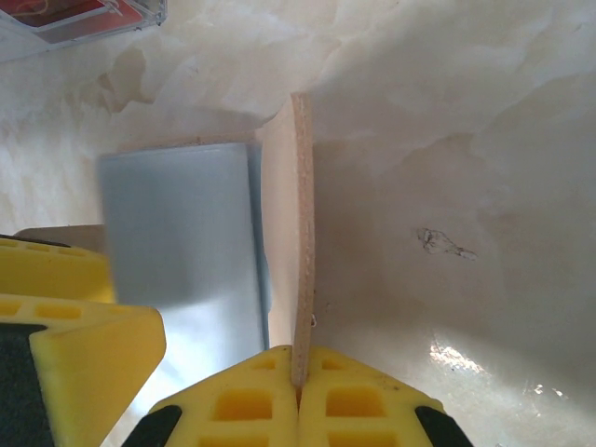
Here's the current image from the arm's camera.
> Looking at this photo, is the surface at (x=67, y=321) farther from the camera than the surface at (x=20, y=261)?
No
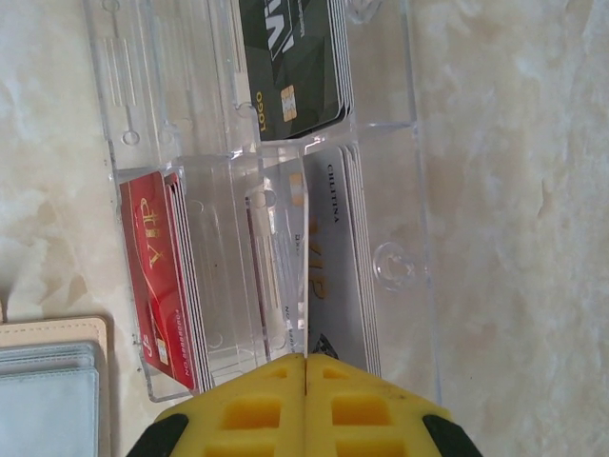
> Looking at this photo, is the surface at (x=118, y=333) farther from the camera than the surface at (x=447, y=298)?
No
